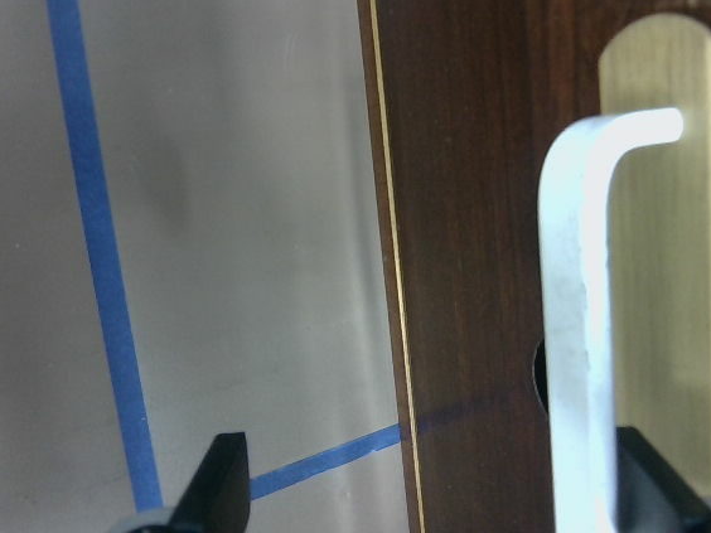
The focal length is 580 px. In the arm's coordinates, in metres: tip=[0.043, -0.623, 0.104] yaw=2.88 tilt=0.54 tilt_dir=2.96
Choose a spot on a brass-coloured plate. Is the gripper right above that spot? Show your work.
Brass-coloured plate: pixel (663, 61)
Spot straight below the gripper: (277, 351)
Error right in the image ≈ 0.033 m
Error up in the image ≈ 0.097 m
Image right, in the arm's axes = (cos(yaw), sin(yaw)) = (cos(2.88), sin(2.88)) = (-0.966, 0.259)
Image up, in the arm's axes = (-sin(yaw), cos(yaw)) = (-0.259, -0.966)
Move = error right * image right + error up * image up = 0.033 * (-0.966, 0.259) + 0.097 * (-0.259, -0.966) = (-0.057, -0.085) m
Target = tip + move = (0.043, -0.623) + (-0.057, -0.085) = (-0.014, -0.708) m
Length of the move = sqrt((-0.057)^2 + (-0.085)^2) = 0.102 m
Lined up (within 0.02 m)? 0.102 >= 0.02, so no
